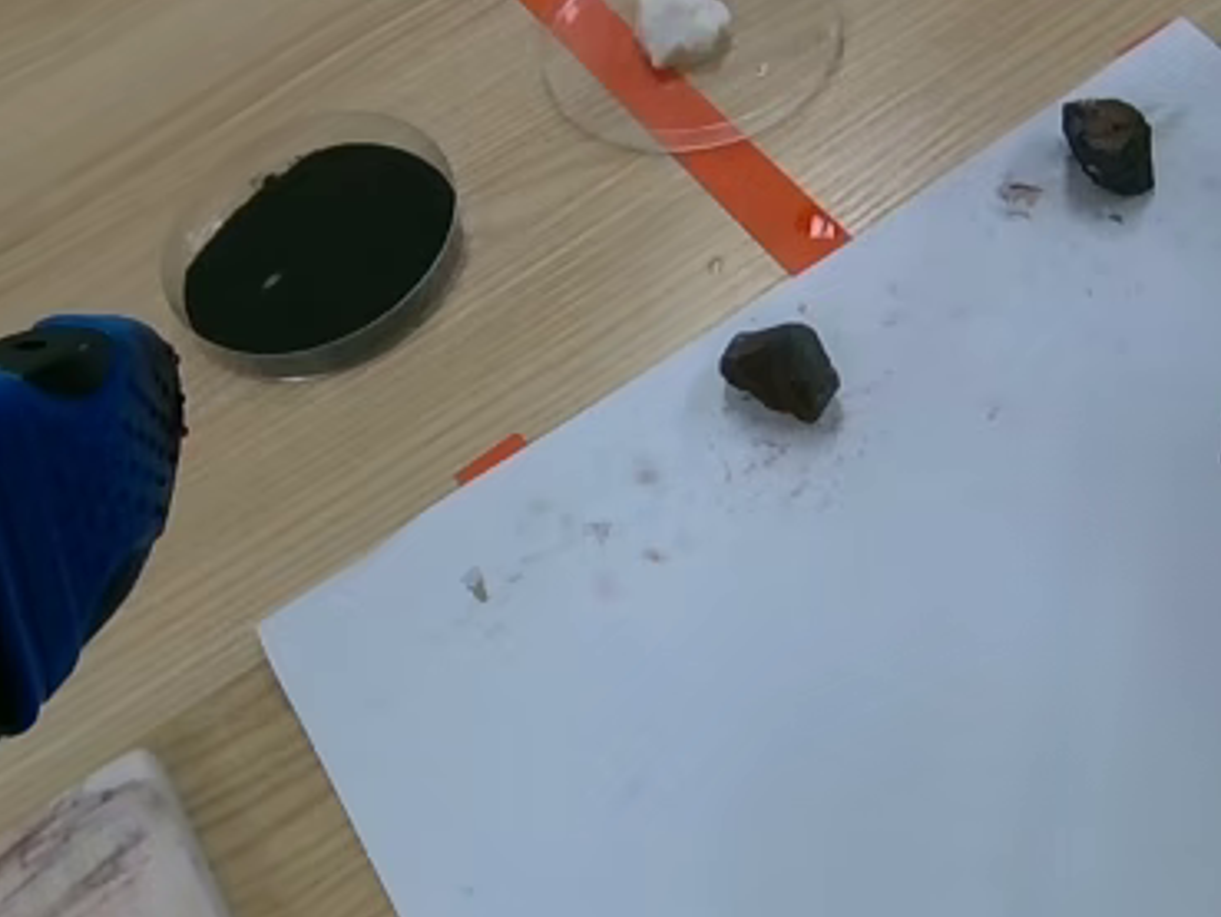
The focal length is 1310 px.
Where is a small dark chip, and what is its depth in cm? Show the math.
Location: (782, 369)
Edges: (731, 338), (835, 390)
Apparent size = √((835 − 731)² + (390 − 338)²) = 116 px
Real size ≈ 2.8 cm
Depth = focal length × real size / apparent size = 1310 × 2.8 / 116 = 31.6 cm
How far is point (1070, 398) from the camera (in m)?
0.31
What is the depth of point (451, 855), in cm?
27.7
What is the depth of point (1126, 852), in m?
0.25
